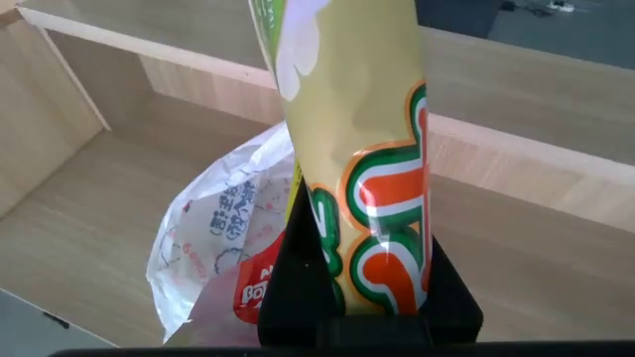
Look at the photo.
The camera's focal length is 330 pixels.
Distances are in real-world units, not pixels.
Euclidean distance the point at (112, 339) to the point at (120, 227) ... 0.180m
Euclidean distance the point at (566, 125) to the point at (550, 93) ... 0.062m
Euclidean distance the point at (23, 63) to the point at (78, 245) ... 0.303m
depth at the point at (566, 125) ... 0.370m
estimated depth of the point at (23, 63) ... 0.508m
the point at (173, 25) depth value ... 0.466m
